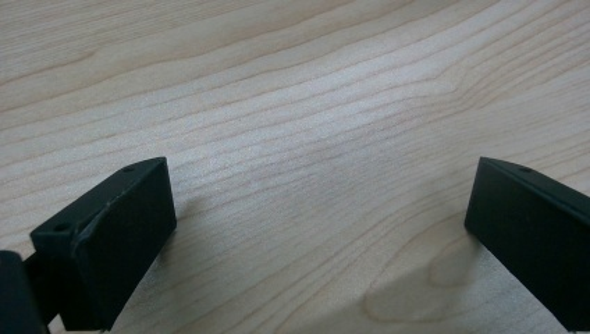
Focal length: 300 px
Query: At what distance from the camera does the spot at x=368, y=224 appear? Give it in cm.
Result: 8.7cm
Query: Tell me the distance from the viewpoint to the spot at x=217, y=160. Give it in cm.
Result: 9.5cm
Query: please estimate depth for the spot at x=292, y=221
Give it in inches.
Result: 3.4in
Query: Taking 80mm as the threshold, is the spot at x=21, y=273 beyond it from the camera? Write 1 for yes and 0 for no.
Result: 0
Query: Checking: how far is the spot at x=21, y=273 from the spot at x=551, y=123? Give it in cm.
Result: 14.3cm
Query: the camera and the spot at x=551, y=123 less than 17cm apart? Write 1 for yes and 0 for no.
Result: 1
